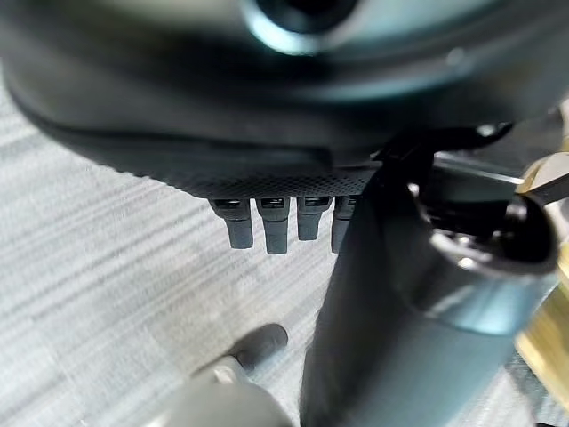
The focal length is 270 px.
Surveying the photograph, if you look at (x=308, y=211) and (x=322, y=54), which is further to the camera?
(x=308, y=211)

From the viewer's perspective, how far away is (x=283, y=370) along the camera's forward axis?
0.484m

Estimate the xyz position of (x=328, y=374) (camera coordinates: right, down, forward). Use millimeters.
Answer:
(9, 40, 72)

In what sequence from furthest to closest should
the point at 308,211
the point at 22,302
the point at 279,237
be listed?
the point at 22,302, the point at 279,237, the point at 308,211

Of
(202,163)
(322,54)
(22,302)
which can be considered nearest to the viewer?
(322,54)

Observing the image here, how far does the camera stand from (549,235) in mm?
46

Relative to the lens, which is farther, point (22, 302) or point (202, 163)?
point (22, 302)

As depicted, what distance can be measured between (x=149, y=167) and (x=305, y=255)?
49.4 centimetres

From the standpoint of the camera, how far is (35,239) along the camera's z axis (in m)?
0.422

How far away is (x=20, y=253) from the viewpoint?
0.412m

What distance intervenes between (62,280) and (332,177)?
52.0 cm

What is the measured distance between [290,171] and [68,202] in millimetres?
538

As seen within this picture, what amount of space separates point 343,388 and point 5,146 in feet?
2.118

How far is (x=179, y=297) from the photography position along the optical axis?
461 millimetres

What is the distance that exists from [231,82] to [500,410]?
2.770 ft

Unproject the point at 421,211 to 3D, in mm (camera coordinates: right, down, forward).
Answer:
(24, -3, 51)

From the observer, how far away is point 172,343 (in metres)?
0.442

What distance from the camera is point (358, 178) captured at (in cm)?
7.4

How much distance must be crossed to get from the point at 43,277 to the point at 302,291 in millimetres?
424

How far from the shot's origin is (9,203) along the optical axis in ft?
1.387

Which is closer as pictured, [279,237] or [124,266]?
[279,237]

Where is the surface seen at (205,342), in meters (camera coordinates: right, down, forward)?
(-0.154, 0.196, 0.457)

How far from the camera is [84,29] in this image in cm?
3.9
